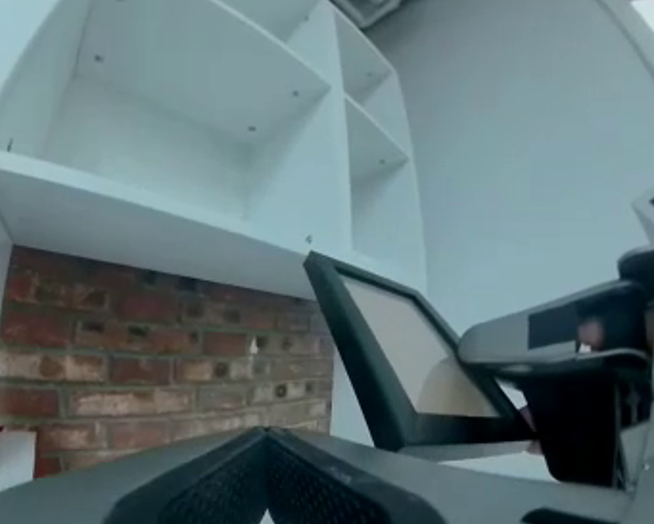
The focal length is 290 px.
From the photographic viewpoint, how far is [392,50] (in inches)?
49.60

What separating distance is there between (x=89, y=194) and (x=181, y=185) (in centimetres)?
32.7

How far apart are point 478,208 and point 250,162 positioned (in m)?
0.715

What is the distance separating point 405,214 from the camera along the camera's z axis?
0.668 m

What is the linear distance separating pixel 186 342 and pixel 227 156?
1.284ft

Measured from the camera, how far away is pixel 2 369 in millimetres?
238

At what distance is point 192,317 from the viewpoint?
50.9cm

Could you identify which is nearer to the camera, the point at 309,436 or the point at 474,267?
the point at 309,436

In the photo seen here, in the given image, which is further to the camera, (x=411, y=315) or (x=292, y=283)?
(x=292, y=283)

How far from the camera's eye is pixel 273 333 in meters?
0.659

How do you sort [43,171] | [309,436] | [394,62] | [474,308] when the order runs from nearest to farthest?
[309,436]
[43,171]
[474,308]
[394,62]

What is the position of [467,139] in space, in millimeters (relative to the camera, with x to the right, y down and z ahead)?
(494, -424, 976)

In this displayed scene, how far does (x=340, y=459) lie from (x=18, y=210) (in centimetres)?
31.9

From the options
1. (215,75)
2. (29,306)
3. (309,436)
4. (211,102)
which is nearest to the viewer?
(309,436)

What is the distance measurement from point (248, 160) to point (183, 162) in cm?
15.7

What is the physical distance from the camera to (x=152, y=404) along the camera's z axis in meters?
0.413

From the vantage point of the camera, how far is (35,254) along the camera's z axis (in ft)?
1.012

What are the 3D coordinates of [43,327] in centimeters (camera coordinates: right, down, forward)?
(-42.6, 9.3, 30.0)

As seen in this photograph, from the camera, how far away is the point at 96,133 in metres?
0.366

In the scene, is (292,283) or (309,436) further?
(292,283)

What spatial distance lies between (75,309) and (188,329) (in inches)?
8.29

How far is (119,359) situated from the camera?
0.386 meters

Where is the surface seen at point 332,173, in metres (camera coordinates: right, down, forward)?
(0.011, -0.131, 0.433)
